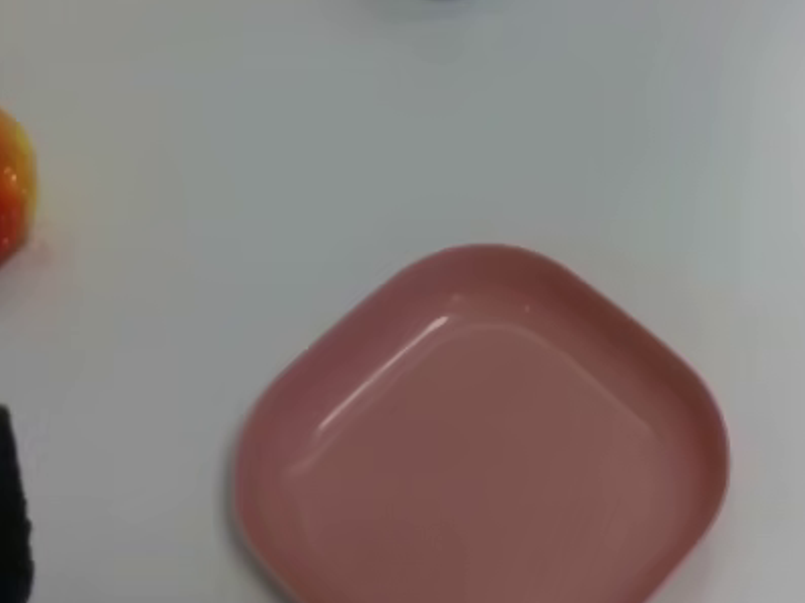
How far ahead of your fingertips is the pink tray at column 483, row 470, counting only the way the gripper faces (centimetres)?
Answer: 22.5 cm
